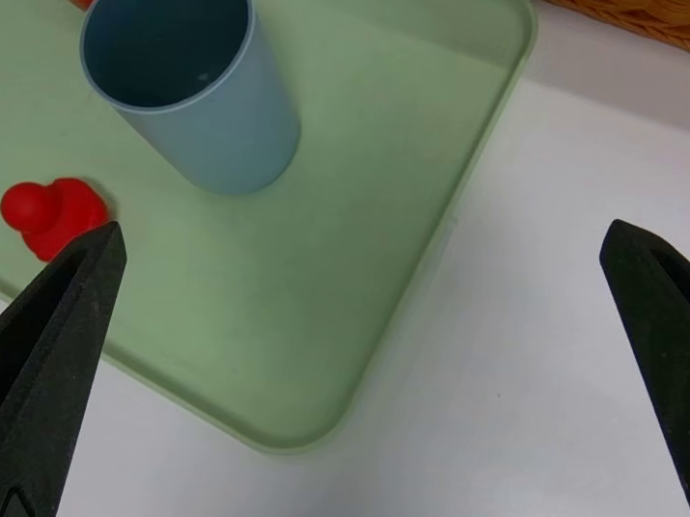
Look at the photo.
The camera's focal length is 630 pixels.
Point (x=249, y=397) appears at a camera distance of 0.300 m.
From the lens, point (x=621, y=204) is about 0.306 m away.
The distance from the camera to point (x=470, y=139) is 0.323 m.
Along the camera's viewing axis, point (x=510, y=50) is 0.333 m out.
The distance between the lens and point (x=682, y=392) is 0.091 m.
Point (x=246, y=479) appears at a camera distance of 0.291 m.
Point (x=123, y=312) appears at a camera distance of 0.320 m.
